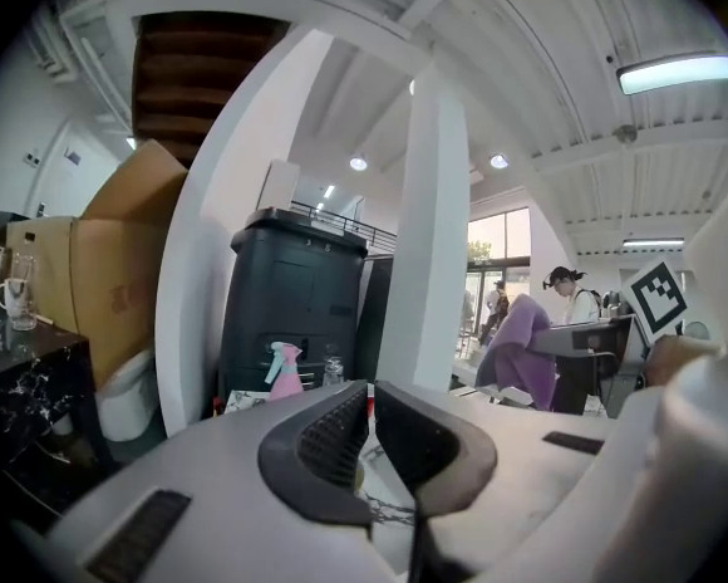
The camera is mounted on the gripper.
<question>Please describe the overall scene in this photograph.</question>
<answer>The photograph shows a bright indoor space with white walls, pillars and a high ceiling, viewed through a wide-angle lens with a gripper in the foreground. A large dark bin, an open cardboard box and a spray bottle are visible beyond the gripper. People can be seen in the background near large windows.</answer>
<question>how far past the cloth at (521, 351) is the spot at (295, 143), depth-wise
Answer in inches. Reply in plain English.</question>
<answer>The extra depth of the spot at (295, 143) over the cloth at (521, 351) is 151.5 inches.</answer>
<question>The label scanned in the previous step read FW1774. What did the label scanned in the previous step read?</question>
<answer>FW1774</answer>
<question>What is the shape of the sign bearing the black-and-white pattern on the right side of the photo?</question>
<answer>The sign is square and appears tilted so that it stands roughly on one corner.</answer>
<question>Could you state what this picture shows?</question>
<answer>The picture shows a wide-angle view from a gripper inside a white-walled room containing various containers, equipment and people in the background.</answer>
